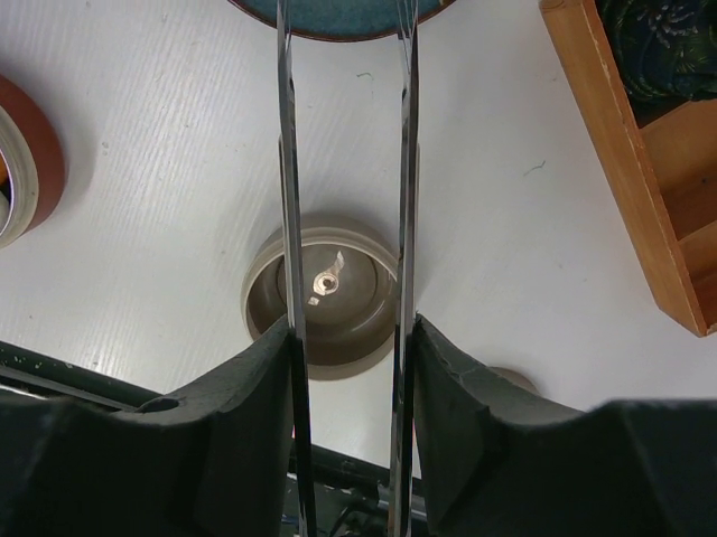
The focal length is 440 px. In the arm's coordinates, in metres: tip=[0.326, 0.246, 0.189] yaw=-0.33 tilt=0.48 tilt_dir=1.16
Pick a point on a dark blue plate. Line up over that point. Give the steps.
Dark blue plate: pixel (317, 19)
Spot straight below the gripper: (343, 194)
Offset right in the image ~ -0.014 m
Offset up in the image ~ 0.107 m
Image right, in the arm's axes = (cos(yaw), sin(yaw)) = (cos(-0.33), sin(-0.33)) = (0.946, -0.324)
Image up, in the arm's axes = (-sin(yaw), cos(yaw)) = (0.324, 0.946)
Move = offset right * image right + offset up * image up = -0.014 * (0.946, -0.324) + 0.107 * (0.324, 0.946) = (0.021, 0.106) m
New position = tip + move = (0.326, 0.246) + (0.021, 0.106) = (0.347, 0.352) m
Length of the move = sqrt(0.021**2 + 0.106**2) = 0.108 m
Lined up before the move (within 0.02 m)? 0.108 >= 0.02, so no
